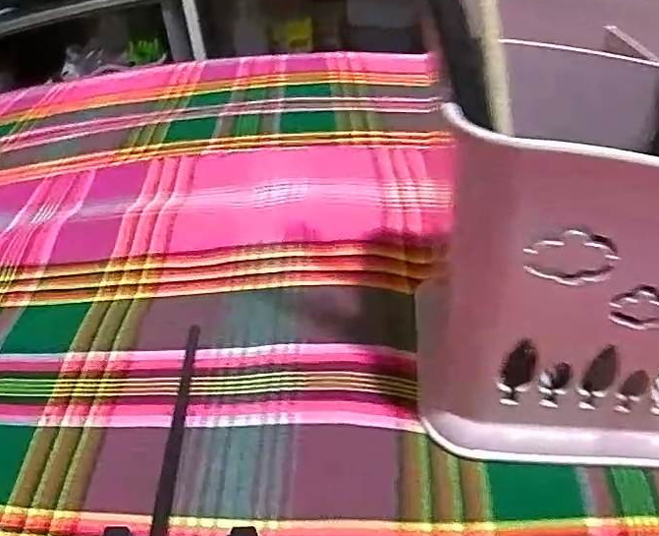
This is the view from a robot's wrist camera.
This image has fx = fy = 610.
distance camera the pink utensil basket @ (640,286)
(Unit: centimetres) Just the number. 15.5
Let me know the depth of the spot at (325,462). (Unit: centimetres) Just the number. 19.3
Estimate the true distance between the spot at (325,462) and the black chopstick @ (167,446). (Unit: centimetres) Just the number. 5.6
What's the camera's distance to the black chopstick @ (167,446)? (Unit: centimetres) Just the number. 20.0
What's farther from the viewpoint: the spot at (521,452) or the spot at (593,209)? spot at (521,452)
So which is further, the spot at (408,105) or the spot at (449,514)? spot at (408,105)
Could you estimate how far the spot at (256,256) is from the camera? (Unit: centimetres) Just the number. 28.7
